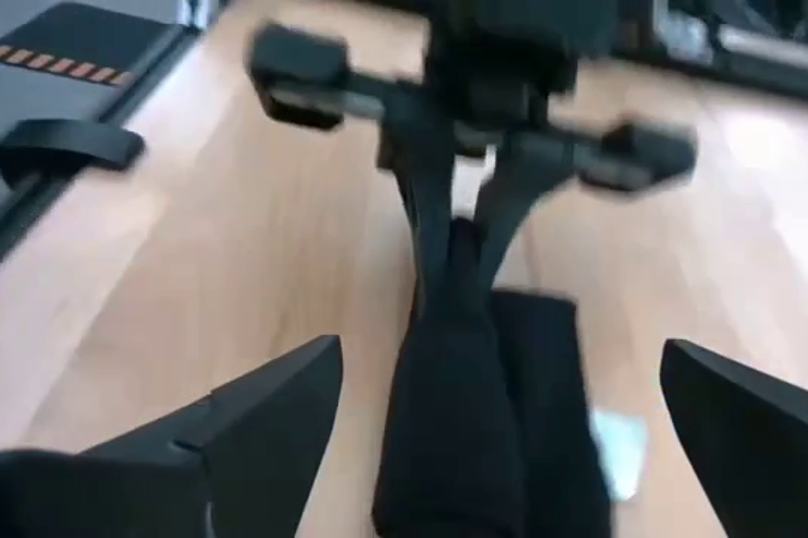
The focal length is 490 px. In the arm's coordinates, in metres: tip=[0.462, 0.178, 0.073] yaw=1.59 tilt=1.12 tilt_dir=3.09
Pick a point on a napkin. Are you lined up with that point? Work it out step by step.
Napkin: pixel (473, 404)
Going straight down, the gripper lands at: (465, 456)
Offset right in the image ≈ 0.003 m
Offset up in the image ≈ 0.018 m
Image right, in the arm's axes = (cos(yaw), sin(yaw)) = (cos(1.59), sin(1.59)) = (-0.019, 1.000)
Image up, in the arm's axes = (-sin(yaw), cos(yaw)) = (-1.000, -0.019)
Move = offset right × image right + offset up × image up = 0.003 × (-0.019, 1.000) + 0.018 × (-1.000, -0.019) = (-0.018, 0.003) m
Target = tip + move = (0.462, 0.178) + (-0.018, 0.003) = (0.444, 0.181) m
Distance to move = √((-0.018)² + 0.003²) = 0.018 m
Lined up (within 0.02 m)? 0.018 < 0.02, so yes
